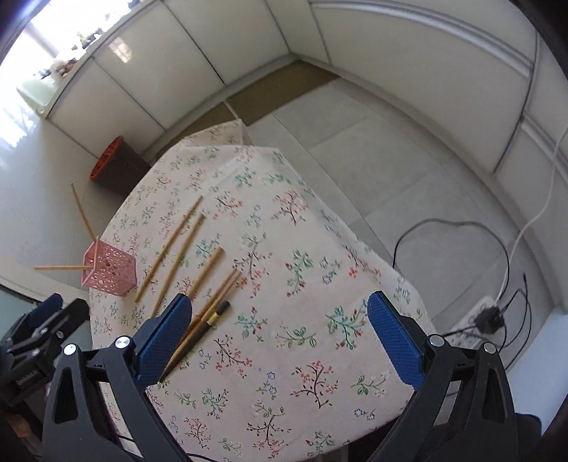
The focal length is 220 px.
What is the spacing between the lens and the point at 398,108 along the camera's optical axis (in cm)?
60.4

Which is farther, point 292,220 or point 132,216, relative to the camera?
point 132,216

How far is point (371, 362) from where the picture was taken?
18.0 centimetres

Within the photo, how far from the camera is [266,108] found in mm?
860

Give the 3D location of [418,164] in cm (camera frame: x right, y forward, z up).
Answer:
(38.2, 51.6, 18.9)

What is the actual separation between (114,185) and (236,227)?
0.91m

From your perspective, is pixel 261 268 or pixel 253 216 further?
pixel 253 216

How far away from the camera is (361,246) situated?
0.889 feet

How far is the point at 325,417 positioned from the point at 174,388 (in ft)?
0.74

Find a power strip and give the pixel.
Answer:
[468, 339]

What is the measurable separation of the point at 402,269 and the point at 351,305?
299mm

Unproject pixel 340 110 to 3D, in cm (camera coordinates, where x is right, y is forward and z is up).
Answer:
(21.1, 70.3, 44.5)

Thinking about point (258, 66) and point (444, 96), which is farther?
point (258, 66)

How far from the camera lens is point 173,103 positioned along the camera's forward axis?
2.923 feet

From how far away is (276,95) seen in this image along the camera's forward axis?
88.5 cm

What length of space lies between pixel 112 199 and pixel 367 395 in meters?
1.25

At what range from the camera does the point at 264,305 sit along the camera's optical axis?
24.7 centimetres

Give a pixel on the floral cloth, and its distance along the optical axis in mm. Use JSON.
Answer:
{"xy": [301, 284], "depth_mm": 242}

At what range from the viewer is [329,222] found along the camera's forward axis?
0.28 meters
